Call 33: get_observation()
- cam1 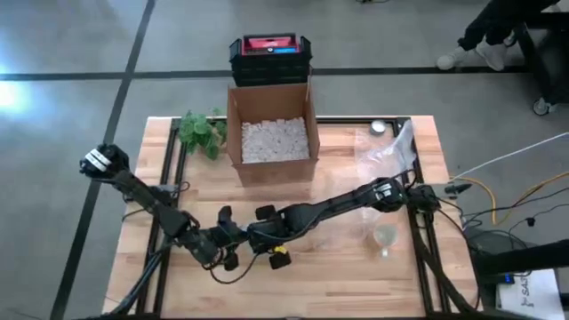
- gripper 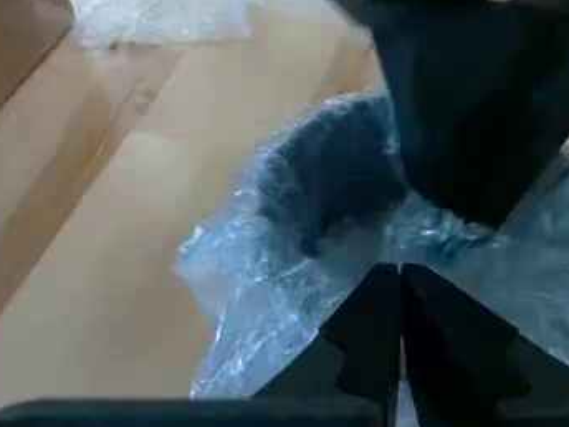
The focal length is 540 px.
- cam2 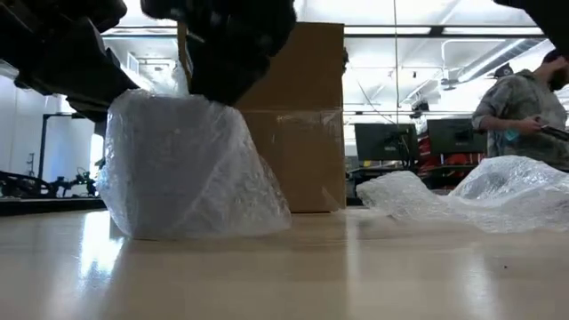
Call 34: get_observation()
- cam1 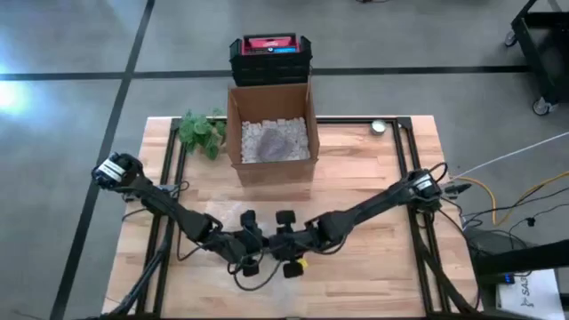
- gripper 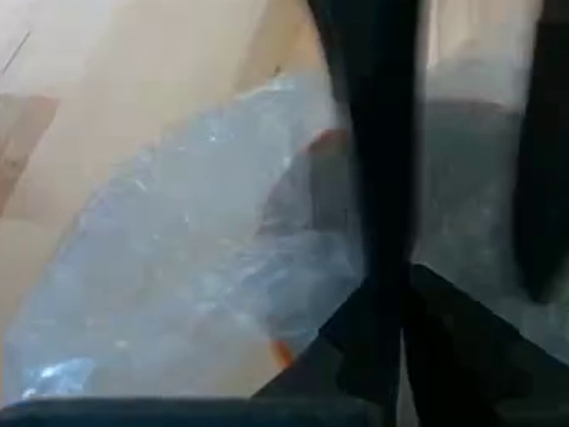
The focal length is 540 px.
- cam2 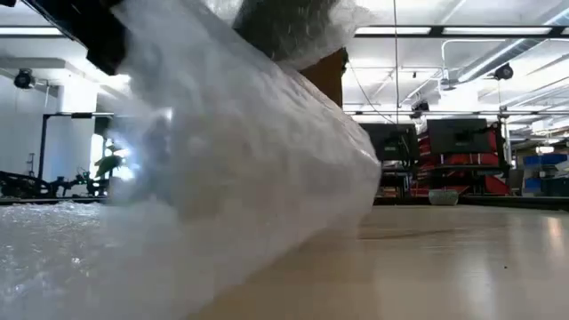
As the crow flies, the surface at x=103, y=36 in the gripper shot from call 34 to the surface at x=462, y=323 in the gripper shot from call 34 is 32.3 centimeters.
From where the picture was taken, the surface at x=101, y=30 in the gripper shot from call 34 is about 34.3 centimeters away.
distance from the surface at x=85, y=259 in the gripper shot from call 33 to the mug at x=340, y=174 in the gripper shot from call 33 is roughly 14.0 centimeters
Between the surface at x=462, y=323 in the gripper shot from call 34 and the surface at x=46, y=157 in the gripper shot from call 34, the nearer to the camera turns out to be the surface at x=462, y=323 in the gripper shot from call 34.
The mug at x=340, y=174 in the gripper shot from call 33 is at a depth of 14.5 centimeters.
